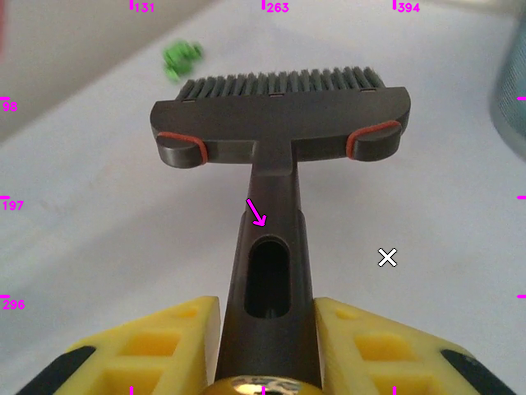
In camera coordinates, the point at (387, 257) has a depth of 261 mm.
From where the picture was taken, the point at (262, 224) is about 105 mm away.
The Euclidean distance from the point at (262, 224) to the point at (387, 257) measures 191 mm.
